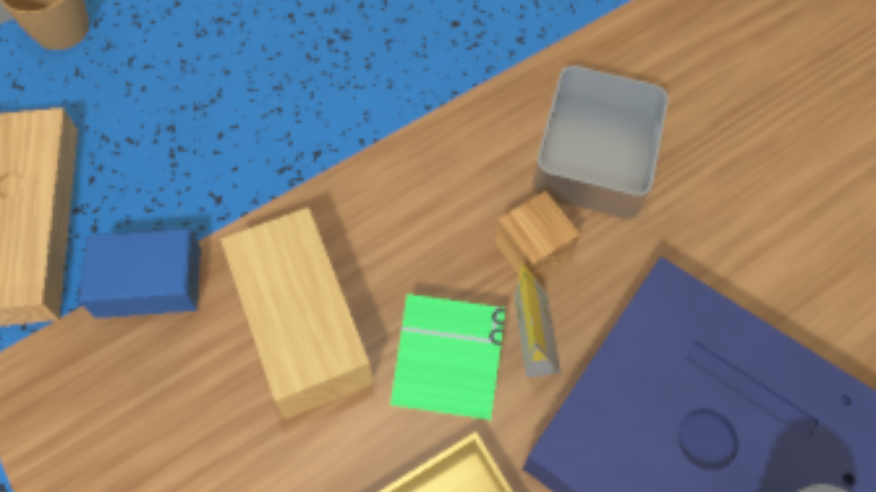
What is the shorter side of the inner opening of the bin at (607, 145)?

about 66 mm

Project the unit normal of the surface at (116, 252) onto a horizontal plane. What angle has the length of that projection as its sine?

about 0°

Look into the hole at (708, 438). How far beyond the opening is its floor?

about 8 mm

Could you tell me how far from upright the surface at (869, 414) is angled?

about 90°

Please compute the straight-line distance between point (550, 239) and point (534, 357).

about 70 mm

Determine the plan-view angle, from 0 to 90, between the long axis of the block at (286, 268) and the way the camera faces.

about 24°

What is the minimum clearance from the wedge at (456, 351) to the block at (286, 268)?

about 11 mm

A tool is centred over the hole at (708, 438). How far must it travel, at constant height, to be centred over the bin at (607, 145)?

about 190 mm

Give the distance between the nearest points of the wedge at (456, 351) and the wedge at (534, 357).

about 9 mm

